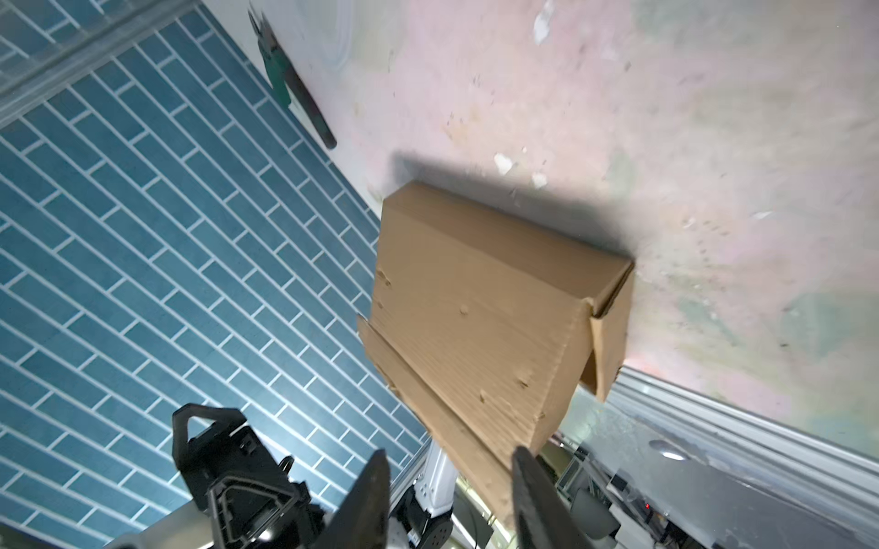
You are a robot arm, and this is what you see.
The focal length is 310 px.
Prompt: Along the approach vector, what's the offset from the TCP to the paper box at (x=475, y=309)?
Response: 15.7 cm.

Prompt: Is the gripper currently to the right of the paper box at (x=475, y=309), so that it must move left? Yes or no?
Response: No.

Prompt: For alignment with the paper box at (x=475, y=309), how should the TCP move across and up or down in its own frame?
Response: Right by 2.6 cm, down by 4.2 cm.

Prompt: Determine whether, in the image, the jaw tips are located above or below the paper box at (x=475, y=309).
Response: Below.

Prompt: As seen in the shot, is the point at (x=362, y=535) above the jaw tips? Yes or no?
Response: No.

